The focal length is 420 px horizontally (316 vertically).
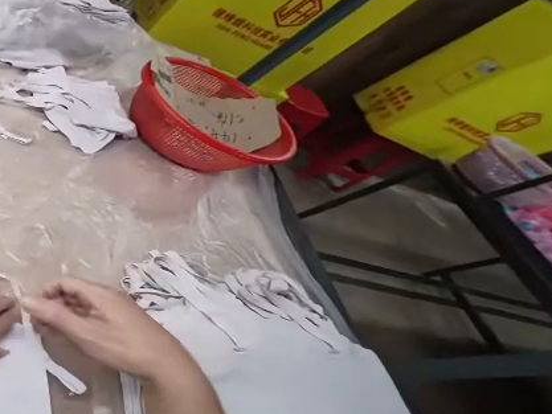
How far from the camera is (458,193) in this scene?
1.886 m

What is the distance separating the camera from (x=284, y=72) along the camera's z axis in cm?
200.1

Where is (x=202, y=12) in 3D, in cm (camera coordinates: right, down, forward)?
(-20.1, -87.4, 156.4)

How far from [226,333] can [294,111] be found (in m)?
2.013

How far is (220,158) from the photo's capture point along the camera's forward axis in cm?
81.3

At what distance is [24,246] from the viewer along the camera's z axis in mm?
414

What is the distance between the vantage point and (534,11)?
6.822ft

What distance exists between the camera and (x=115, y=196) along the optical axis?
57.4 centimetres

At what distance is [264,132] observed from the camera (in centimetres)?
88.8

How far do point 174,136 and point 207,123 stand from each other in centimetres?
12.4

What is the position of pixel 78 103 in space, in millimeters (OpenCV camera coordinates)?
(-256, -216, 619)

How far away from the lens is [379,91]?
273.1 centimetres

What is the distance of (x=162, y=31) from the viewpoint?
1.598 m

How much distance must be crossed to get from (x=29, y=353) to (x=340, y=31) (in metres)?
1.981

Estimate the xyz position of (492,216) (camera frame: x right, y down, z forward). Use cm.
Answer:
(53.8, 3.8, 181.3)
